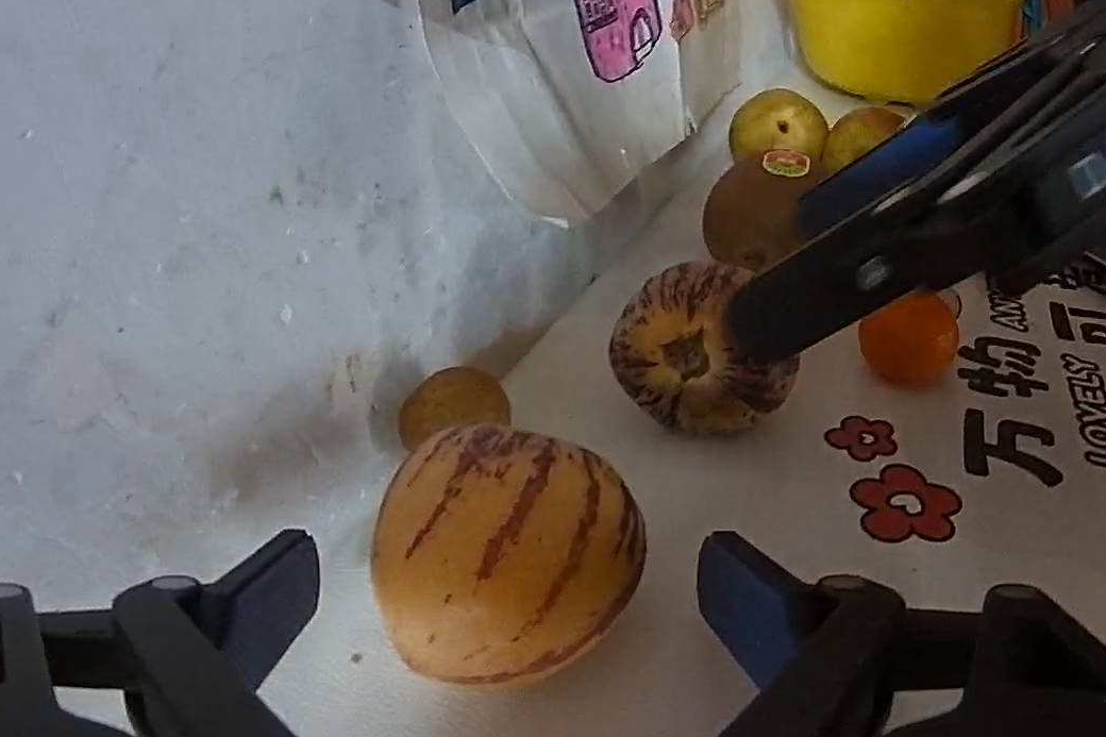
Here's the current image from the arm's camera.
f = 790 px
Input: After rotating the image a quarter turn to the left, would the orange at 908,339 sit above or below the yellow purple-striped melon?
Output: Above.
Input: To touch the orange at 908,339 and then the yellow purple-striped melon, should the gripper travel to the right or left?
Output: Left.
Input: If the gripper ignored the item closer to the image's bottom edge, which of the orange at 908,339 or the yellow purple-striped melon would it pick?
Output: The orange.
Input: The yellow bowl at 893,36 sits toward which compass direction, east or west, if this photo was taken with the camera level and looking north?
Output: East.
